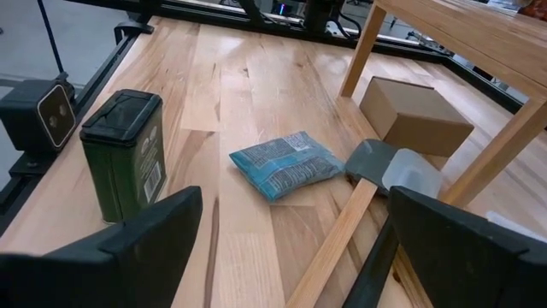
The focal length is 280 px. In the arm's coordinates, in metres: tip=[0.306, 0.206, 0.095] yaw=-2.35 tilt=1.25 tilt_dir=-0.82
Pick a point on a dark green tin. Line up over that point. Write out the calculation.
Dark green tin: at (126, 154)
Spot straight below the gripper: below the picture
Offset right in the picture ≈ -0.094 m
Offset up in the picture ≈ 0.054 m
Picture right, in the arm's axes = (cos(yaw), sin(yaw)) = (cos(-2.35), sin(-2.35)) = (-0.703, -0.711)
Picture up, in the arm's axes = (-sin(yaw), cos(yaw)) = (0.711, -0.703)
Move = offset right · picture right + offset up · picture up = -0.094 · (-0.703, -0.711) + 0.054 · (0.711, -0.703) = (0.104, 0.029) m
New position = tip + move = (0.306, 0.206) + (0.104, 0.029) = (0.410, 0.235) m
Distance to move = √(0.104² + 0.029²) = 0.108 m
Lined up before the move (within 0.02 m)? 0.108 ≥ 0.02, so no
